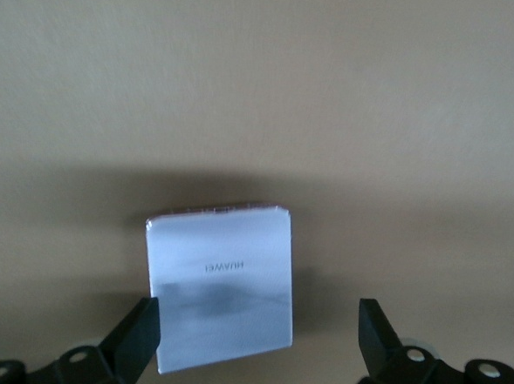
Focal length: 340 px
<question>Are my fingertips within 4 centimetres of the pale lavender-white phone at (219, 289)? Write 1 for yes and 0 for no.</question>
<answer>1</answer>
